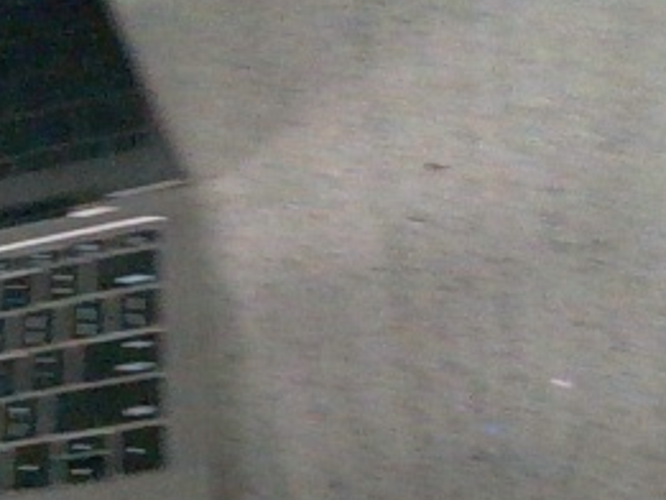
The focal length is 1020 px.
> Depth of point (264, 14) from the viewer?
It's roughly 44.9 centimetres from the lens.
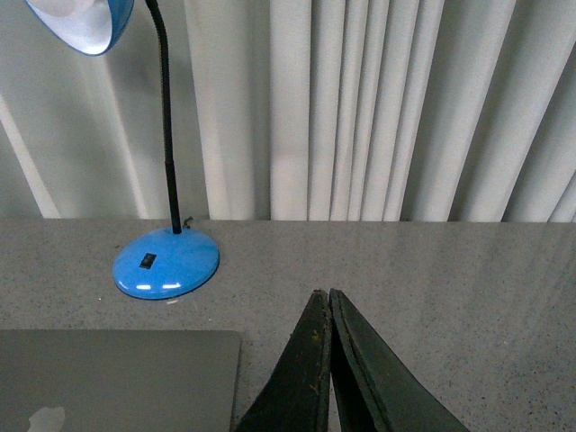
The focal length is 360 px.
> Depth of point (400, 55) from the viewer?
It's roughly 42.1 centimetres from the lens.
